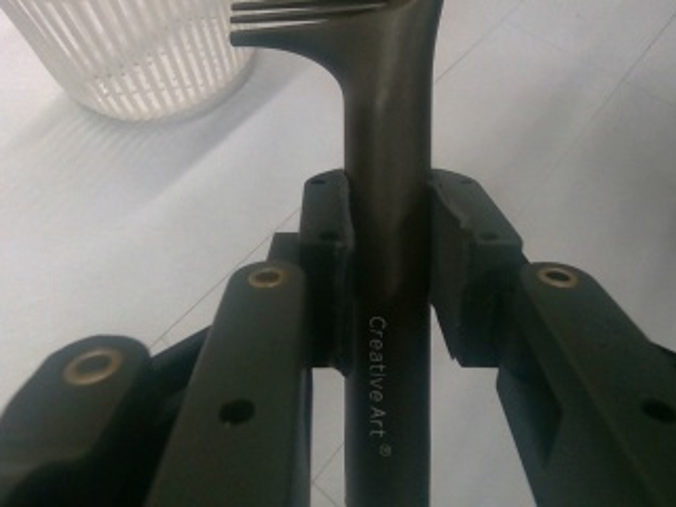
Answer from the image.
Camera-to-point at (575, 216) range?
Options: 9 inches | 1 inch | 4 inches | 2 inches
9 inches
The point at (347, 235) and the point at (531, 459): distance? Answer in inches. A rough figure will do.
2 inches
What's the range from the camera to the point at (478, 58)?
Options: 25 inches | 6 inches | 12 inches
12 inches
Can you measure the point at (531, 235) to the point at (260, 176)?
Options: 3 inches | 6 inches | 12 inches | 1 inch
6 inches
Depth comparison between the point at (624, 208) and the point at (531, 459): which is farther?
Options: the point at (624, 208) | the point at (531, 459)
the point at (624, 208)
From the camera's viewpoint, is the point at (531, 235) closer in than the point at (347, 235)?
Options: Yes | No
No
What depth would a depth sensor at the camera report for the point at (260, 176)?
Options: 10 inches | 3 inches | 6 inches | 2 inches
10 inches
